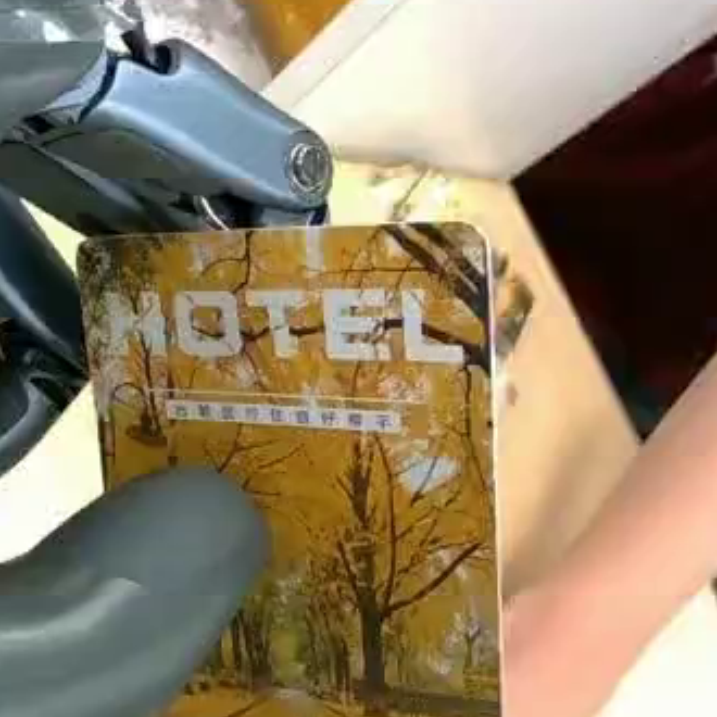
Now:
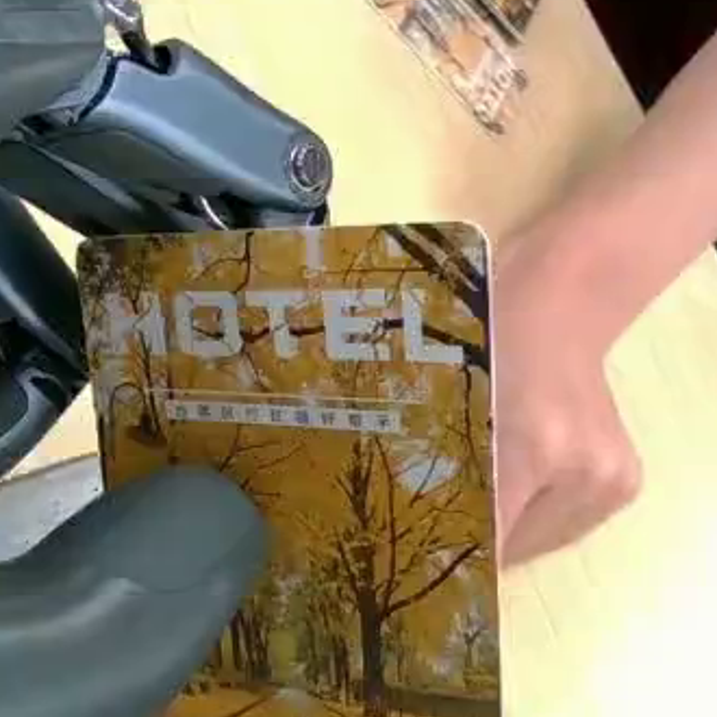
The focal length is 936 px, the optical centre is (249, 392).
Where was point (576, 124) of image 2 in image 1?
[564, 434]
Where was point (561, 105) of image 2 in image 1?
[550, 416]
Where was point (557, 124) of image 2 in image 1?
[546, 437]
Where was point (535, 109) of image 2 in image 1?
[526, 424]
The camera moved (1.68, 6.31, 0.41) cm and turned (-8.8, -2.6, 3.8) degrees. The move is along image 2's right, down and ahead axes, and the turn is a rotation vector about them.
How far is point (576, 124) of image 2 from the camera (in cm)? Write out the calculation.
Same point in image 1: (564, 434)
Lens distortion: small
Corrected for the turn = (564, 434) rotated by (8.8, 2.6, -3.8) degrees = (612, 266)
Parallax in y = 266 − 124 = 142 px
Pixels from centre = 266 − 392 = -126 px
Depth = (focal length × move down − pixels from centre × move ahead) / parallax = (936 × 6.31 − (-126) × 0.41) / 142 = (5906.16 − (-51.66)) / 142 = 5957.82 / 142 = 42.0 cm
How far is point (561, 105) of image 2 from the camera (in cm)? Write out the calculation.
Same point in image 1: (550, 416)
Lens distortion: small
Corrected for the turn = (550, 416) rotated by (8.8, 2.6, -3.8) degrees = (597, 249)
Parallax in y = 249 − 105 = 144 px
Pixels from centre = 249 − 392 = -143 px
Depth = (focal length × move down − pixels from centre × move ahead) / parallax = (936 × 6.31 − (-143) × 0.41) / 144 = (5906.16 − (-58.63)) / 144 = 5964.79 / 144 = 41.4 cm
